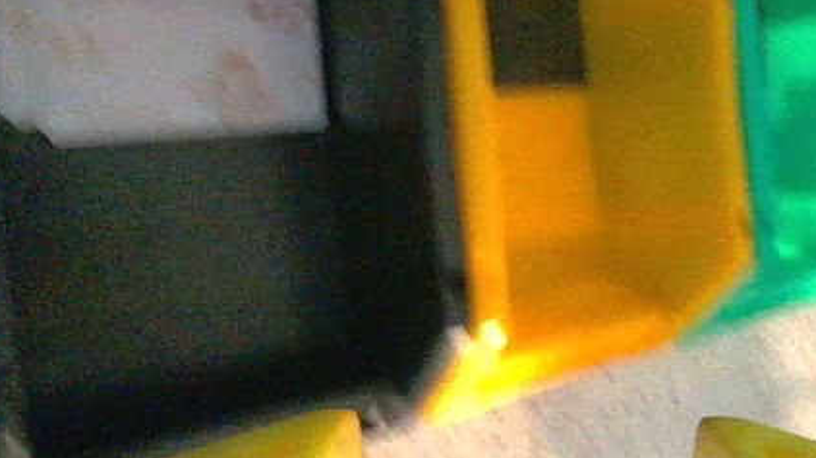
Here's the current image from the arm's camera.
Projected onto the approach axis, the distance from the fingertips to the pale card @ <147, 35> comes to 158mm.
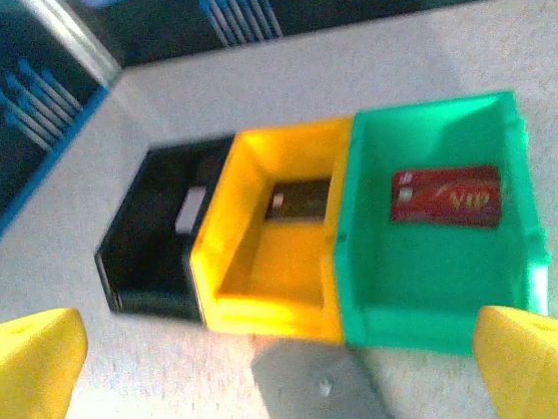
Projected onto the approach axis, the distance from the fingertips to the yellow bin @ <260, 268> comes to 231mm.
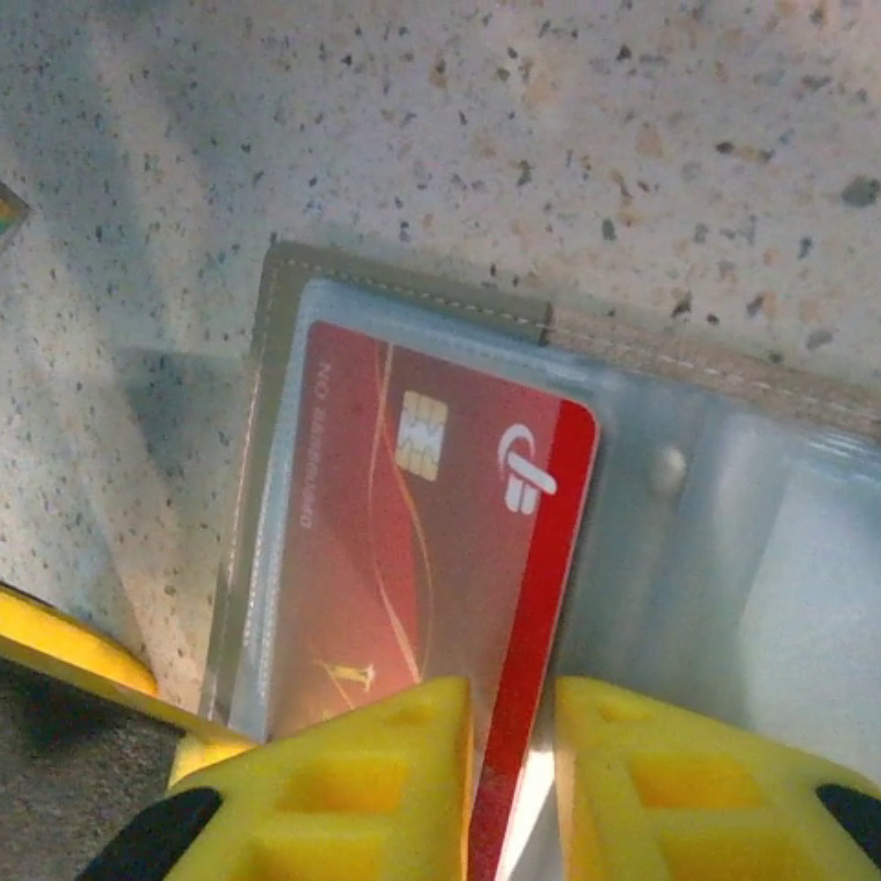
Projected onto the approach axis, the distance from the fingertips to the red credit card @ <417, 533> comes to 29mm.
